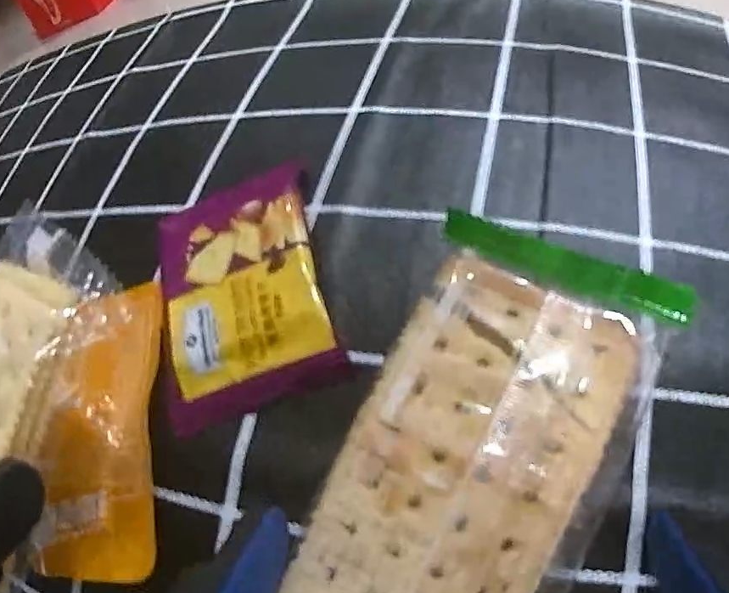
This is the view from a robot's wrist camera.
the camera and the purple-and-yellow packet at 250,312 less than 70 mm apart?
nope
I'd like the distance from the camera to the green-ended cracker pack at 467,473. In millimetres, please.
The camera is 100 mm from the green-ended cracker pack at 467,473.
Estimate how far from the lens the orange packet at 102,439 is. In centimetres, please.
The camera is 13.2 cm from the orange packet at 102,439.
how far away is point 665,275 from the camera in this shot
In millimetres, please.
The camera is 124 mm from point 665,275.
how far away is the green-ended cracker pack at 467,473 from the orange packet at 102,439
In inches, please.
Looks like 4.0 in.
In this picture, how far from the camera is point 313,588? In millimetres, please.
Somewhere near 97 mm.
